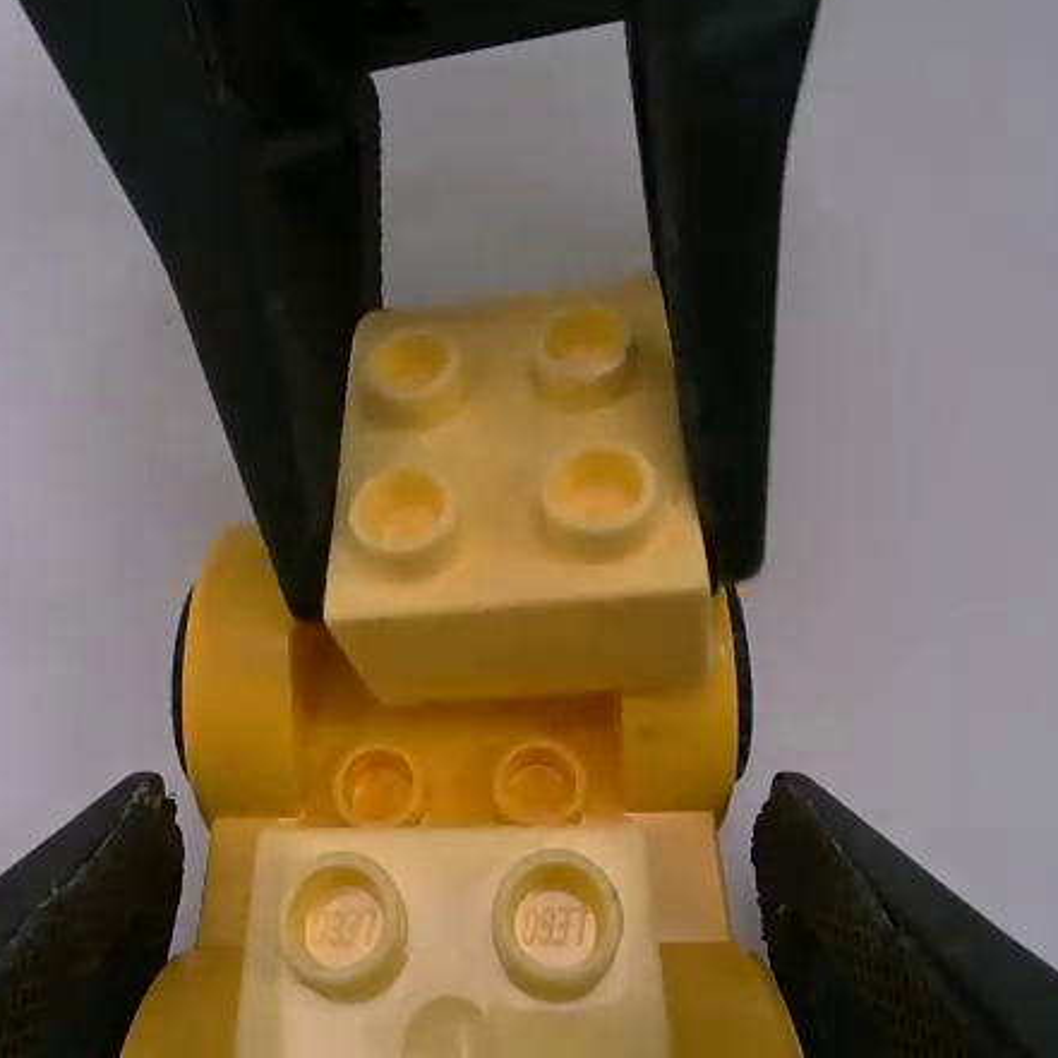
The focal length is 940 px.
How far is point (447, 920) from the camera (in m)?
0.073
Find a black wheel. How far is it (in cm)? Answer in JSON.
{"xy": [744, 675], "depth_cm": 9.4}
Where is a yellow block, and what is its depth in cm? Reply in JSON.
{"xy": [514, 540], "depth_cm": 8.1}
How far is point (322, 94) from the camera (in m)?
0.102
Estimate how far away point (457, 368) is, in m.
0.090
